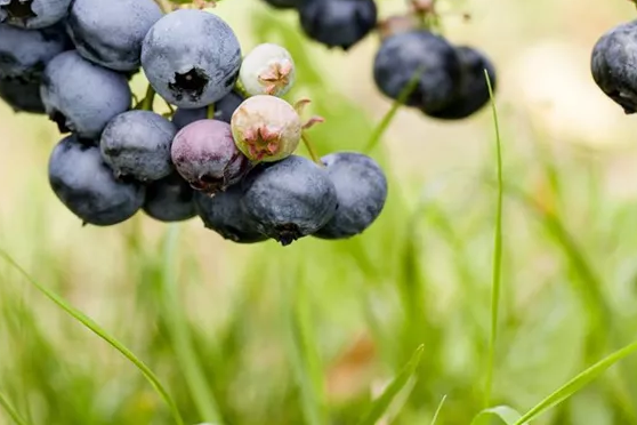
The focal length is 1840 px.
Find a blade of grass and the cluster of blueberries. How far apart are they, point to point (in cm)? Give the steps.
Blade of grass: at (494, 250), depth: about 32.9 cm
Cluster of blueberries: at (87, 93), depth: about 28.5 cm
Difference across the image: about 7.7 cm
Depth difference = 32.9 - 28.5 = 4.4 cm
Distance = sqrt(difference across the image^2 + depth difference^2) = sqrt(7.7^2 + 4.4^2) = 8.9 cm
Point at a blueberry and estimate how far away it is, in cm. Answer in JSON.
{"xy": [15, 47], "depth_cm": 29.5}
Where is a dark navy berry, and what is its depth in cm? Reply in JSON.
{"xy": [191, 57], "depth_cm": 27.1}
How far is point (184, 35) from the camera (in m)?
0.27
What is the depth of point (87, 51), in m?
0.28
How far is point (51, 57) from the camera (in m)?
0.29
